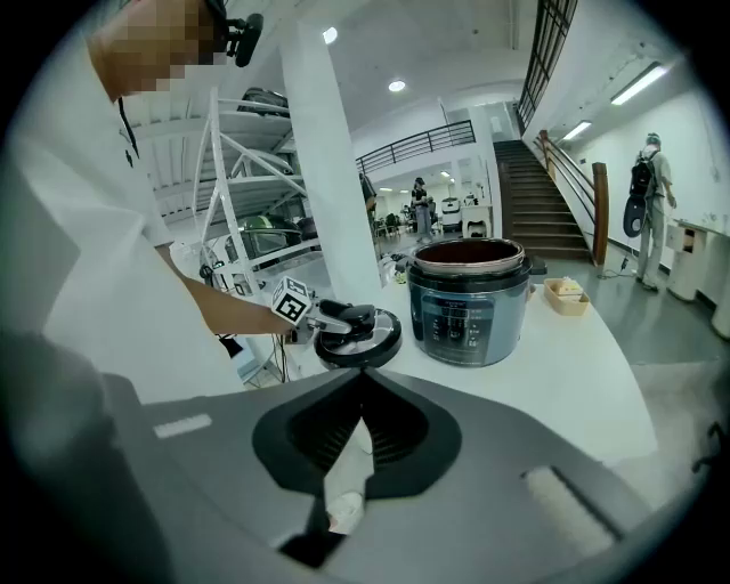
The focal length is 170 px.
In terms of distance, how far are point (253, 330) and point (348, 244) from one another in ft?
2.384

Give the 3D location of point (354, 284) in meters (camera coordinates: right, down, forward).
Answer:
(-0.070, -0.012, 1.046)

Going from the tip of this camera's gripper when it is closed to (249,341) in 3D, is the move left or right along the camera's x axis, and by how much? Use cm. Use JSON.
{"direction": "left", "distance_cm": 54.8}

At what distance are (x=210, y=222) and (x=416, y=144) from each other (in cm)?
667.5

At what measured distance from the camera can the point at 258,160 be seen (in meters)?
0.690

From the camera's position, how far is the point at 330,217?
0.909m

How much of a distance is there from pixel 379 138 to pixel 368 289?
22.538 feet

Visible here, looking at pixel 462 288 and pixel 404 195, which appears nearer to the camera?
pixel 462 288

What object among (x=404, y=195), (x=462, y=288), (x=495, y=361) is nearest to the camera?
(x=462, y=288)

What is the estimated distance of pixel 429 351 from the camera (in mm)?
314

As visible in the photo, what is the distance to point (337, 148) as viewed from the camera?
0.822 metres

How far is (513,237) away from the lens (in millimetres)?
1824

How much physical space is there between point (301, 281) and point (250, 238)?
0.408 metres

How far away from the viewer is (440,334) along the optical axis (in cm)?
27.6

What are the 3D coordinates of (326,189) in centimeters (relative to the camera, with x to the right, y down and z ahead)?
(-21.1, -52.6, 85.4)

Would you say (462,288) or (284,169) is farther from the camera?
(284,169)

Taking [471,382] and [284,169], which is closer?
[471,382]

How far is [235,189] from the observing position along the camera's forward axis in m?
0.733

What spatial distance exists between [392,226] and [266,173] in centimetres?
557.4

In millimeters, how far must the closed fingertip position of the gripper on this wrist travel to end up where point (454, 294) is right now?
194

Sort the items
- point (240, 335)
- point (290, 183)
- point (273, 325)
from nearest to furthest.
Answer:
1. point (273, 325)
2. point (240, 335)
3. point (290, 183)

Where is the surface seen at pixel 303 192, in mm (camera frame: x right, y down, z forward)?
(-372, -571, 934)

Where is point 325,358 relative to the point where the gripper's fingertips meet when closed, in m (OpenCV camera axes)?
(-0.084, 0.112, 0.265)

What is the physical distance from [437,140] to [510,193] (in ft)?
15.937

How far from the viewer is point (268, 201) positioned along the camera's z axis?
1262 mm

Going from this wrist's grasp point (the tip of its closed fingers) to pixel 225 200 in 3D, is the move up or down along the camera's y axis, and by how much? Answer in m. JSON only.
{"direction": "up", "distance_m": 0.449}

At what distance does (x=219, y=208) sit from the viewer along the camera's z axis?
2.816 ft
